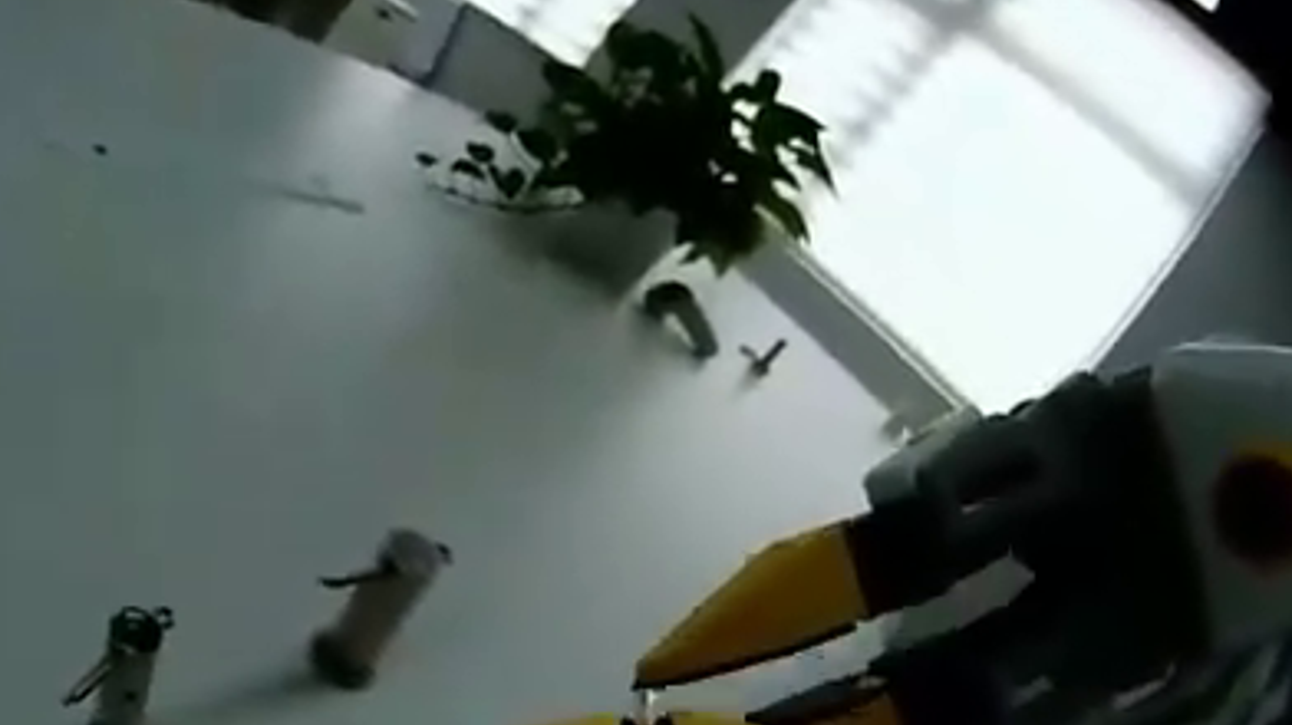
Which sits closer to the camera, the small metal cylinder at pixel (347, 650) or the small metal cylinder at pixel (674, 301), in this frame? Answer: The small metal cylinder at pixel (347, 650) is in front.
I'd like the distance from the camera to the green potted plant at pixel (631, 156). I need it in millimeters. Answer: Close to 841mm.
